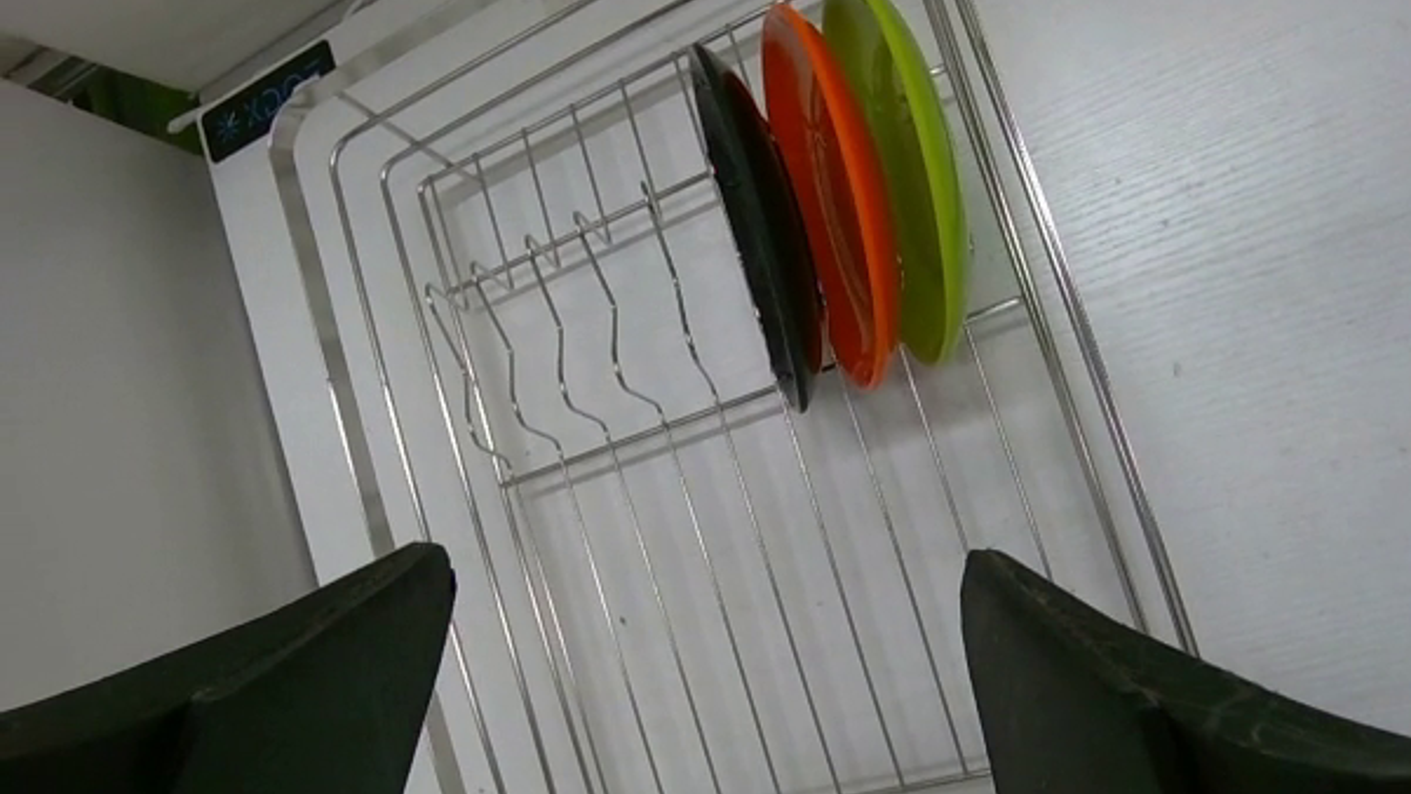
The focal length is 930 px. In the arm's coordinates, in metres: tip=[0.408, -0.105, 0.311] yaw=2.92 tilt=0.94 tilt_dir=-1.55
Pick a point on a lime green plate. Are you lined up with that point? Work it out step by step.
Lime green plate: at (905, 151)
Going straight down, the gripper lands at: (930, 508)
Offset right in the picture: about 0.010 m (measured parallel to the ground, though from here the point appears left of the landing spot)
Offset up in the picture: about 0.120 m
Picture right, in the arm's axes = (cos(yaw), sin(yaw)) = (cos(2.92), sin(2.92)) = (-0.976, 0.220)
Picture up, in the arm's axes = (-sin(yaw), cos(yaw)) = (-0.220, -0.976)
Move = offset right * picture right + offset up * picture up = 0.010 * (-0.976, 0.220) + 0.120 * (-0.220, -0.976) = (-0.036, -0.115) m
New position = tip + move = (0.408, -0.105) + (-0.036, -0.115) = (0.372, -0.220) m
Length of the move = sqrt((-0.036)^2 + (-0.115)^2) = 0.121 m
Lined up (within 0.02 m)? 0.121 >= 0.02, so no
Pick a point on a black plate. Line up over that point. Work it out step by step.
Black plate: at (757, 221)
Going straight down, the gripper lands at: (930, 508)
Offset right in the picture: about -0.039 m
Offset up in the picture: about 0.099 m
Picture right, in the arm's axes = (cos(yaw), sin(yaw)) = (cos(2.92), sin(2.92)) = (-0.976, 0.220)
Picture up, in the arm's axes = (-sin(yaw), cos(yaw)) = (-0.220, -0.976)
Move = offset right * picture right + offset up * picture up = -0.039 * (-0.976, 0.220) + 0.099 * (-0.220, -0.976) = (0.016, -0.105) m
New position = tip + move = (0.408, -0.105) + (0.016, -0.105) = (0.424, -0.210) m
Length of the move = sqrt(0.016^2 + (-0.105)^2) = 0.106 m
Already lined up (within 0.02 m)? 0.106 >= 0.02, so no
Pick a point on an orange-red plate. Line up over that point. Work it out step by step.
Orange-red plate: at (822, 186)
Going straight down, the gripper lands at: (930, 508)
Offset right in the picture: about -0.025 m
Offset up in the picture: about 0.120 m
Picture right, in the arm's axes = (cos(yaw), sin(yaw)) = (cos(2.92), sin(2.92)) = (-0.976, 0.220)
Picture up, in the arm's axes = (-sin(yaw), cos(yaw)) = (-0.220, -0.976)
Move = offset right * picture right + offset up * picture up = -0.025 * (-0.976, 0.220) + 0.120 * (-0.220, -0.976) = (-0.002, -0.123) m
New position = tip + move = (0.408, -0.105) + (-0.002, -0.123) = (0.406, -0.228) m
Length of the move = sqrt((-0.002)^2 + (-0.123)^2) = 0.123 m
Already lined up (within 0.02 m)? 0.123 >= 0.02, so no
